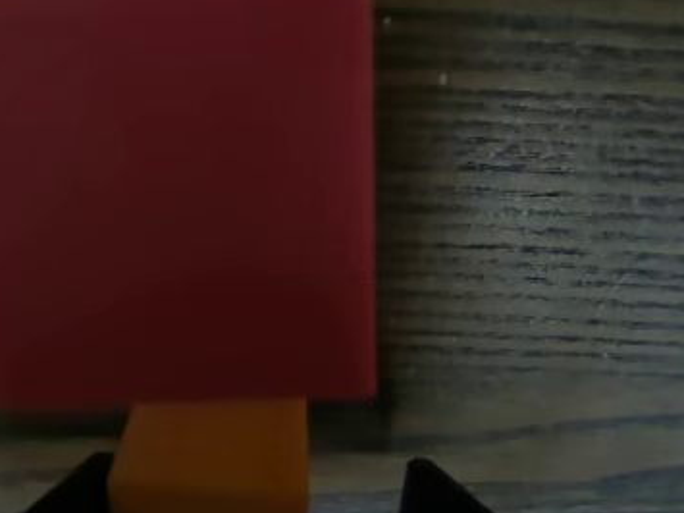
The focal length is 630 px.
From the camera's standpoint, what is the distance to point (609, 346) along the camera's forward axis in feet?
0.340

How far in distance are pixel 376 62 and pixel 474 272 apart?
3.4 centimetres

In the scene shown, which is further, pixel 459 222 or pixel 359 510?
pixel 359 510

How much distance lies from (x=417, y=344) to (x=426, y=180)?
0.027m

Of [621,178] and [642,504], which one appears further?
[642,504]

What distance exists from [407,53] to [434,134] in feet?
0.037

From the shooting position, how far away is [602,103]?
0.087 metres

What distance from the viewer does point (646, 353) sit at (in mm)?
105

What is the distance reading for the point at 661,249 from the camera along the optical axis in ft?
0.319

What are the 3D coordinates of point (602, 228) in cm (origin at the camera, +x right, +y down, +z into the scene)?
(3.7, -0.4, 9.5)

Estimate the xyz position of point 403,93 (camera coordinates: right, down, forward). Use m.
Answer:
(0.008, -0.021, 0.085)

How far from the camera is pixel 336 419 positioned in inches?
4.18

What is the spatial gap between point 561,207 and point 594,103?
1.5 centimetres

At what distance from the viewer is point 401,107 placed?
85mm

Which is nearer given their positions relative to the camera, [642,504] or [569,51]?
[569,51]

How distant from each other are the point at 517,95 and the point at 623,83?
0.53 inches

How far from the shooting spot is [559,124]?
88 mm

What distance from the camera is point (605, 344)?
0.339ft

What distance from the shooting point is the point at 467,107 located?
0.086 m

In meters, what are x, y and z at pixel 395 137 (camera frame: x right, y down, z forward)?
(0.007, -0.016, 0.087)
